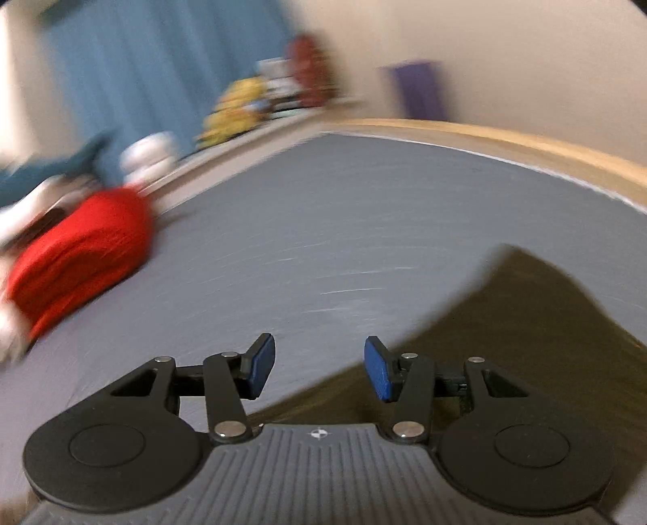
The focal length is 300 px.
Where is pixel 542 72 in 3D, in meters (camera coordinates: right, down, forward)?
(0.662, -0.611, 0.572)

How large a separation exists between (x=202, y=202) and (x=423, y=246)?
3.129 feet

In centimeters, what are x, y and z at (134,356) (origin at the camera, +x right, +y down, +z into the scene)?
(-32.4, 14.1, 43.9)

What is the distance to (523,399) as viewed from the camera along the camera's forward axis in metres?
0.061

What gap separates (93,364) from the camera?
0.466 metres

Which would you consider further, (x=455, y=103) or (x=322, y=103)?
(x=322, y=103)

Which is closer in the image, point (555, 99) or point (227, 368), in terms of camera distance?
point (227, 368)

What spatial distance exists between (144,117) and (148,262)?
4.563ft

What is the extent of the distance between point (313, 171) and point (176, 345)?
2.133 feet

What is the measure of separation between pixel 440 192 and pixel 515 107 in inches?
25.38

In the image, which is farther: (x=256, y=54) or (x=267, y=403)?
(x=256, y=54)

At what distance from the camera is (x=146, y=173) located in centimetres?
115.6

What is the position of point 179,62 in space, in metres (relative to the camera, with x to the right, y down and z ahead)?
(-0.926, -1.377, 1.440)

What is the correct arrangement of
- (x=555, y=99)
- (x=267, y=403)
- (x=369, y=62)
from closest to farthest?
(x=267, y=403) < (x=555, y=99) < (x=369, y=62)

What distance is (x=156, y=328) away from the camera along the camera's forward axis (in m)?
0.487

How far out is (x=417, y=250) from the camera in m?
0.401

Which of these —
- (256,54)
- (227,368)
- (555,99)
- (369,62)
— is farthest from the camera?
(256,54)

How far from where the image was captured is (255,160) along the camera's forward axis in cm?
129.0

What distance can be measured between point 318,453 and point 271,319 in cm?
35.3

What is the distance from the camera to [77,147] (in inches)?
55.04

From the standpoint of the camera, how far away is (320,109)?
4.145 feet

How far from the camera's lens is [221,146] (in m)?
1.250

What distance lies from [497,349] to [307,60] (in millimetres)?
1406
